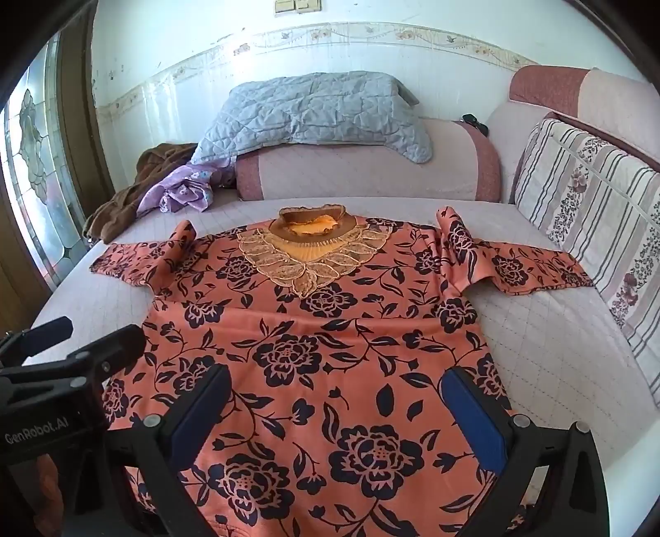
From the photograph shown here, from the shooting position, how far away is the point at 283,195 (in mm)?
668

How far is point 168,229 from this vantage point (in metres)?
0.548

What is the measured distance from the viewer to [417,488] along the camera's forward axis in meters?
0.154

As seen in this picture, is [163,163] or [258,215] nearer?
[258,215]

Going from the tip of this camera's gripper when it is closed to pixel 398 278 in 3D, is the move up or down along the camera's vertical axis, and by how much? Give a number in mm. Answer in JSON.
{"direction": "up", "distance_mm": 54}

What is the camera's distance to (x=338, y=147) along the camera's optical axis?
58.5 cm

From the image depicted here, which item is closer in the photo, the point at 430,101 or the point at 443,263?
the point at 443,263

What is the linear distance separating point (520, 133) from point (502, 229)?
394mm

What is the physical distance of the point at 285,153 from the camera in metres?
0.606

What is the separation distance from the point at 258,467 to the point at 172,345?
0.196 metres

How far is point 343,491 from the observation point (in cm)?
15.8

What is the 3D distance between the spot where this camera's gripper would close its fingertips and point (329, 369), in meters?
0.130

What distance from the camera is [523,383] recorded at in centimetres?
21.6

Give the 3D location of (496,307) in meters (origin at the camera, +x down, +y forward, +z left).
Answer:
(0.025, 0.310, -0.231)

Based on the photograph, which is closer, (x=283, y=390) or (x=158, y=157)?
(x=283, y=390)

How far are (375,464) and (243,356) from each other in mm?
177

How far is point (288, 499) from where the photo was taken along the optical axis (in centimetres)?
15.1

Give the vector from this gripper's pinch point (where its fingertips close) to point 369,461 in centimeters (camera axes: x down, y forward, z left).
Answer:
(10.5, 4.7, -2.8)

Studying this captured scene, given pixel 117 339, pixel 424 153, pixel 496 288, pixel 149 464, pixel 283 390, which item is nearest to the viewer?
pixel 149 464

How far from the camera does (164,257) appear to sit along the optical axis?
363 millimetres

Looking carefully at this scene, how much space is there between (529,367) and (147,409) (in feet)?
1.465

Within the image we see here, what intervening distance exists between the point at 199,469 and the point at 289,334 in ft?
0.590

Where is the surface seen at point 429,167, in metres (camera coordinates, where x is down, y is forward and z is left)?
(-0.326, 0.587, -0.253)

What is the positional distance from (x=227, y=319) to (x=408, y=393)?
0.224 m

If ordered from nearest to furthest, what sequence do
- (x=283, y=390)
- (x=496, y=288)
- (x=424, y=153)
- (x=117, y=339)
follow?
(x=117, y=339) → (x=283, y=390) → (x=496, y=288) → (x=424, y=153)

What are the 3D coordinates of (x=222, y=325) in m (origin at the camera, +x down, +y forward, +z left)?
(0.043, 0.296, 0.140)

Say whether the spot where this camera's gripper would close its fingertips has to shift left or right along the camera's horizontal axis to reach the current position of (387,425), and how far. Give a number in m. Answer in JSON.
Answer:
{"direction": "right", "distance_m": 0.047}
